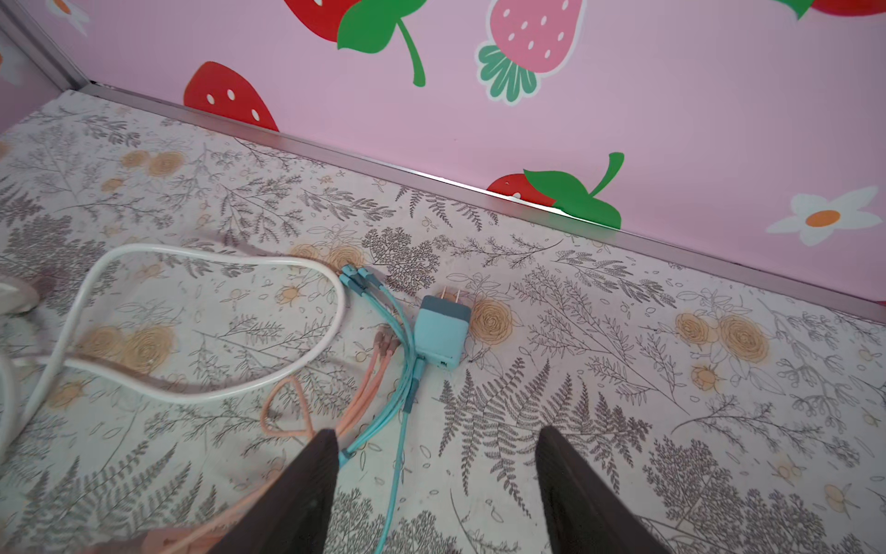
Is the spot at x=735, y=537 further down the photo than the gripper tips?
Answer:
Yes.
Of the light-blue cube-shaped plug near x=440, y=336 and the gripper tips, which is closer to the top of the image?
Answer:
The light-blue cube-shaped plug near x=440, y=336.
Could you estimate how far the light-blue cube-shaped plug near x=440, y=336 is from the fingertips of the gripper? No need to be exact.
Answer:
About 6 inches.
